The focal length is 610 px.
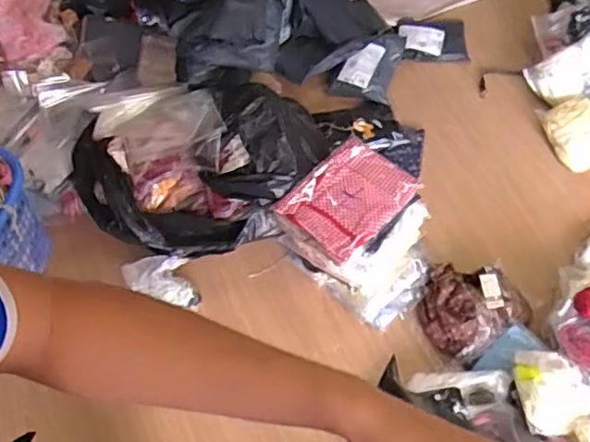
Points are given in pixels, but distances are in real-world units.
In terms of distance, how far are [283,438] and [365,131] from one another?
35.25 inches

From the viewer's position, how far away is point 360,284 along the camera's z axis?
4.988 ft

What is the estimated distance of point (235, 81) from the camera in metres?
1.693

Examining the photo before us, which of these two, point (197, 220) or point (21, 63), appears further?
point (21, 63)

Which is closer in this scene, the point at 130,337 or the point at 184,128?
the point at 130,337

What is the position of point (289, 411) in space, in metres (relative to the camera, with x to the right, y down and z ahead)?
(-0.003, 0.124, 0.400)

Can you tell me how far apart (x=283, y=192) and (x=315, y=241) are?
0.154m

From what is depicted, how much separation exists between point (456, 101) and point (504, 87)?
0.537 ft

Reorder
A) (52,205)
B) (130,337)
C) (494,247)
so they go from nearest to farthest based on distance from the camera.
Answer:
(130,337) < (52,205) < (494,247)

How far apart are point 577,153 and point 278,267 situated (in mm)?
942

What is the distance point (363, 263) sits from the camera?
1490 mm

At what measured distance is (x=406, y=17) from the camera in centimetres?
206.0

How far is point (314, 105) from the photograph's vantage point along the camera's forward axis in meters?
1.897

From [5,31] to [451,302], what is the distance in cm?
143.9

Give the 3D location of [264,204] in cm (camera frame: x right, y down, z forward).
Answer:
(-7.4, -4.0, 151.6)

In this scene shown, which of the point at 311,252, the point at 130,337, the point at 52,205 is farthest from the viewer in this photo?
the point at 52,205

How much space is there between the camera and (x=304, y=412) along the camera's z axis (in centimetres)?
39.6

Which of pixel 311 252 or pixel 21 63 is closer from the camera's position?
pixel 311 252

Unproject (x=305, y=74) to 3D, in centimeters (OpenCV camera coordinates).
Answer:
(3.4, -46.2, 193.7)

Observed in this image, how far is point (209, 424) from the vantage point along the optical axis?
1.400m

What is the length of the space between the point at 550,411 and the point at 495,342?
0.232 m

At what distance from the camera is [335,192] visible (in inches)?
58.78

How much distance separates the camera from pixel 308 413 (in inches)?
15.54
